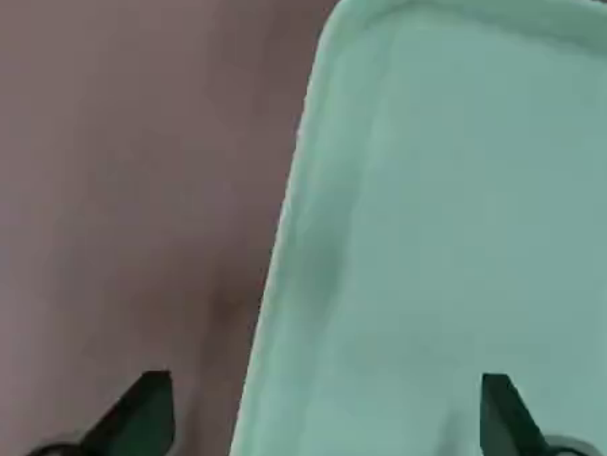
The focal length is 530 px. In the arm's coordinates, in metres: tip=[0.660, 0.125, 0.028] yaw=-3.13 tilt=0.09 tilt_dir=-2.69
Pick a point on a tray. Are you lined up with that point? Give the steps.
Tray: at (533, 230)
Where the gripper would land: (329, 349)
Error right in the image: about 0.071 m
Error up in the image: about 0.041 m
Image right, in the arm's axes = (cos(yaw), sin(yaw)) = (cos(-3.13), sin(-3.13)) = (-1.000, -0.012)
Image up, in the arm's axes = (-sin(yaw), cos(yaw)) = (0.012, -1.000)
Move = error right * image right + error up * image up = 0.071 * (-1.000, -0.012) + 0.041 * (0.012, -1.000) = (-0.071, -0.042) m
New position = tip + move = (0.660, 0.125) + (-0.071, -0.042) = (0.589, 0.083) m
Distance to move = sqrt((-0.071)^2 + (-0.042)^2) = 0.082 m
Lined up (within 0.02 m)? 0.082 >= 0.02, so no
